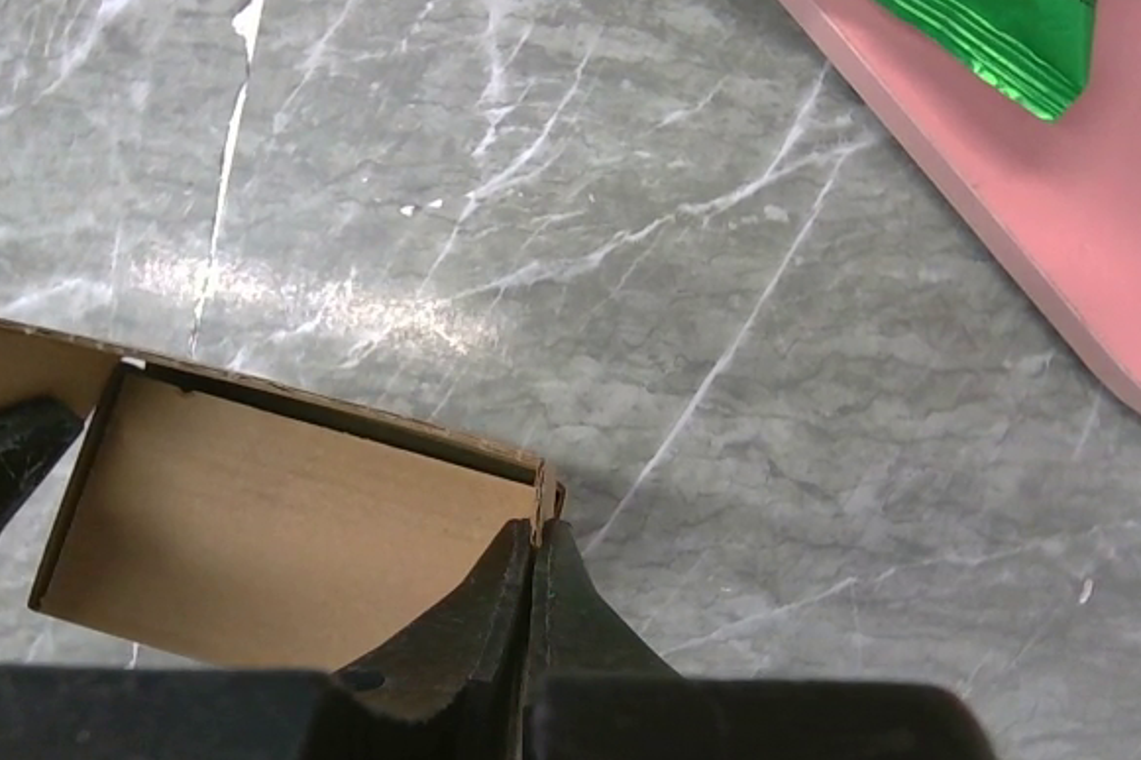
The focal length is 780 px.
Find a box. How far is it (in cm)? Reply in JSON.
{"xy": [248, 519], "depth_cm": 17.9}
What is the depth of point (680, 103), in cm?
27.4
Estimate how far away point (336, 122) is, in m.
0.279
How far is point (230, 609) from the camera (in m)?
0.177
